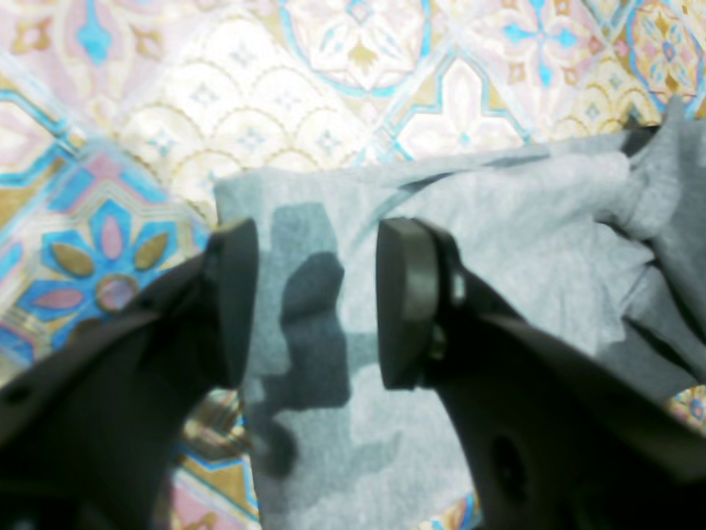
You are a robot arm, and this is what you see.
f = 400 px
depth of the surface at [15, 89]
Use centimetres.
14.9 centimetres

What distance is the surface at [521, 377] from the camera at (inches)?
2.8 inches

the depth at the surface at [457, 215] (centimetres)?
19.2 centimetres

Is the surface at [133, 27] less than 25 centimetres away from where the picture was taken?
Yes

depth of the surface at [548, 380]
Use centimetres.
6.5 centimetres

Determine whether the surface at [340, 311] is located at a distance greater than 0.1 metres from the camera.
Yes

